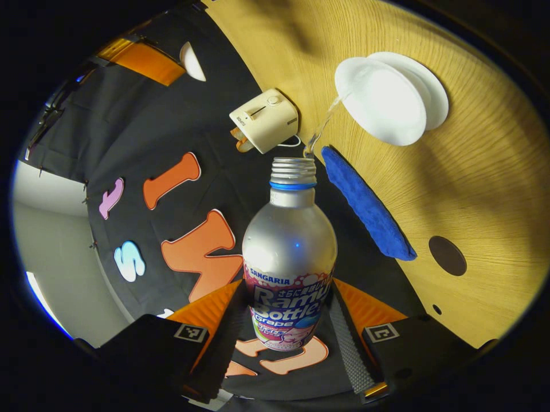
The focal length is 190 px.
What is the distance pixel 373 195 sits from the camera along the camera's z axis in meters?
0.357

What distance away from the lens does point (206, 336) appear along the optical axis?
6.2cm

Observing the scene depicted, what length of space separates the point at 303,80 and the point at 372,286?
627mm

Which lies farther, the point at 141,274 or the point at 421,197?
the point at 141,274

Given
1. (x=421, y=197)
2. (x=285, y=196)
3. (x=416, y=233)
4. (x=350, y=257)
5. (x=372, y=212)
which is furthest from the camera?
(x=350, y=257)

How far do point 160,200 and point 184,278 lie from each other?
371mm

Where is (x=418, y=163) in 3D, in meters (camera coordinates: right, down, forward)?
(0.180, -0.063, 0.175)

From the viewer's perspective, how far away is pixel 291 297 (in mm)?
95

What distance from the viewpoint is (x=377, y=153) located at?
0.251 metres

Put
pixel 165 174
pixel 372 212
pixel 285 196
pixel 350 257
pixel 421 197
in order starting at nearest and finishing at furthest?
pixel 285 196 < pixel 421 197 < pixel 372 212 < pixel 350 257 < pixel 165 174

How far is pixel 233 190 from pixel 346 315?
58.8 centimetres

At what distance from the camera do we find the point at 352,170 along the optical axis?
0.379m

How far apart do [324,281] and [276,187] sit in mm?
71

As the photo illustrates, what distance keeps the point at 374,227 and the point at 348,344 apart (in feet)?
1.316

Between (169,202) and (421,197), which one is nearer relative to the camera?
(421,197)

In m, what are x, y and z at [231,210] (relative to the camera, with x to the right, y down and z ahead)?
(-0.145, 0.016, 0.596)

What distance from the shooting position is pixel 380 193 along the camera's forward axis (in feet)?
1.087

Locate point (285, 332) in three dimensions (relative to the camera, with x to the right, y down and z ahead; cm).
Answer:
(0.6, 10.8, 10.8)

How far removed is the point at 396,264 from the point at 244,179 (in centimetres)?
60.2

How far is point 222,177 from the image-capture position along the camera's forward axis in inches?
25.09

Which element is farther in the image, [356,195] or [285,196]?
[356,195]

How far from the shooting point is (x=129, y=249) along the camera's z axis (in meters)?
0.651

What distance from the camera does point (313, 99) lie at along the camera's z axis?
0.302m
